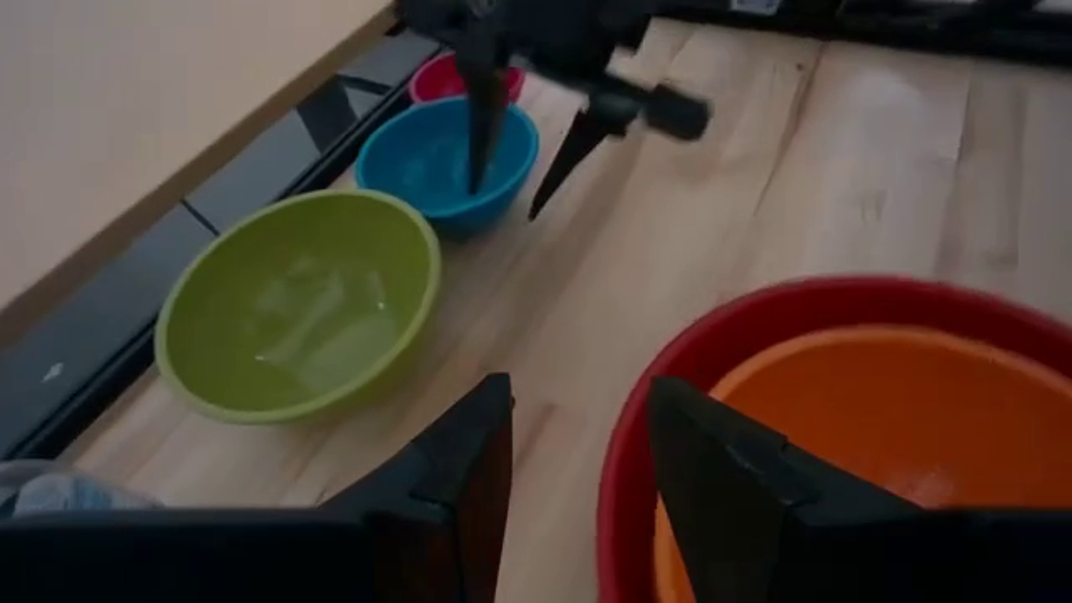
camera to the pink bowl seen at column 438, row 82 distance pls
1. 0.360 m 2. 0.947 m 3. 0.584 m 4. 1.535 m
3.
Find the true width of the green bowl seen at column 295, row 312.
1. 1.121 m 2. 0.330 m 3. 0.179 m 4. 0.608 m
3.
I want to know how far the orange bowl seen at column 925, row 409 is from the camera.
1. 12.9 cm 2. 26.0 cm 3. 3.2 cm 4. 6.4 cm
2.
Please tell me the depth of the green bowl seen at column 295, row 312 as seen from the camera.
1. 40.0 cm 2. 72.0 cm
1.
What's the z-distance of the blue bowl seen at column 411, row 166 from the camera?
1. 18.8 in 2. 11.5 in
1.
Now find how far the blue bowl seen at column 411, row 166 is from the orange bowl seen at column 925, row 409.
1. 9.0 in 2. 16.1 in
2.
